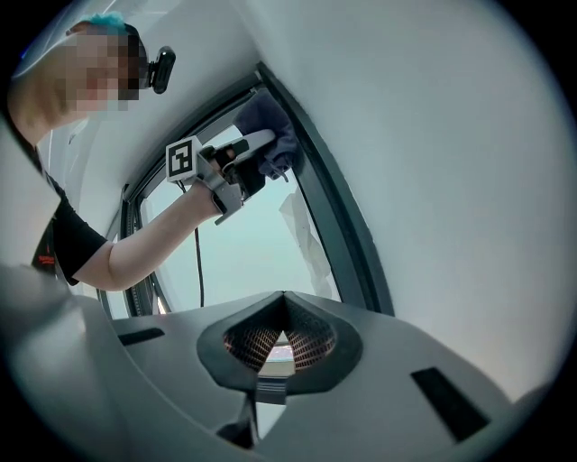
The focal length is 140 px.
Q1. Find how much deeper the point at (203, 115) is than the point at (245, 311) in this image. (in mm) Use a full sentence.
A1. The difference in camera distance, the point at (203, 115) minus the point at (245, 311), is 255 mm.

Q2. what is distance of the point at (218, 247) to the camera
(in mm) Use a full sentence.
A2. As far as I can tell, the point at (218, 247) is 431 mm from the camera.

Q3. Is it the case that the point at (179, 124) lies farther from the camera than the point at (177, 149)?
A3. Yes.

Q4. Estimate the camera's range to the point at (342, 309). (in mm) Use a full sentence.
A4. Looking through the camera, the point at (342, 309) is about 73 mm away.

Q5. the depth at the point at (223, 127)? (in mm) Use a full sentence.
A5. The z-distance from the camera to the point at (223, 127) is 404 mm.

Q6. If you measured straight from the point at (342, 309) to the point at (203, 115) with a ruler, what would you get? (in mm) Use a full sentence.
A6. A straight line from the point at (342, 309) to the point at (203, 115) would be 579 mm long.

